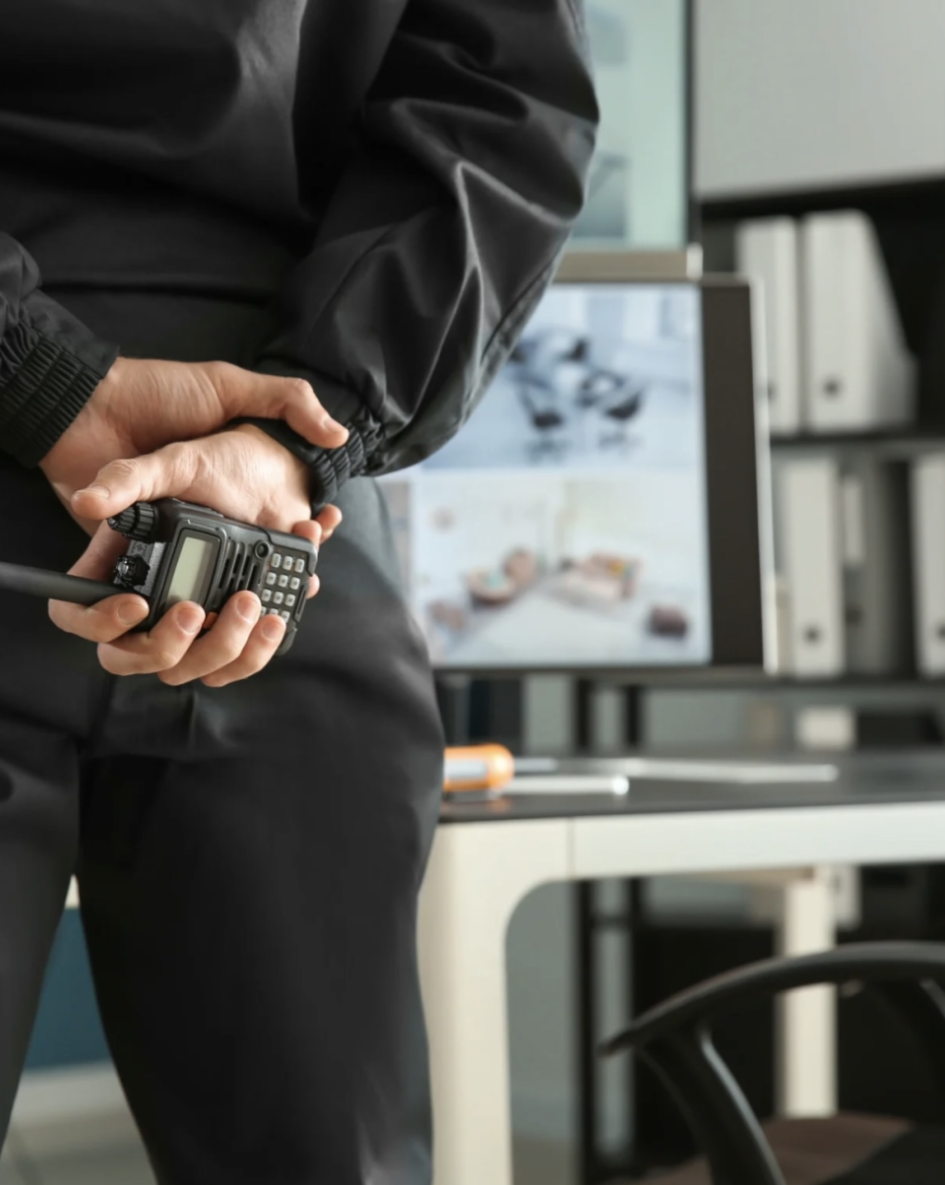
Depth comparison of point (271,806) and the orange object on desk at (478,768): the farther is the orange object on desk at (478,768).
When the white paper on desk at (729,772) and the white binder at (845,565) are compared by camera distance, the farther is the white binder.
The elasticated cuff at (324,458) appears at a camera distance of 147 cm.
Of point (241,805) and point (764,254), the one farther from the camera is point (764,254).
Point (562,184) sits 156 cm from the camera.
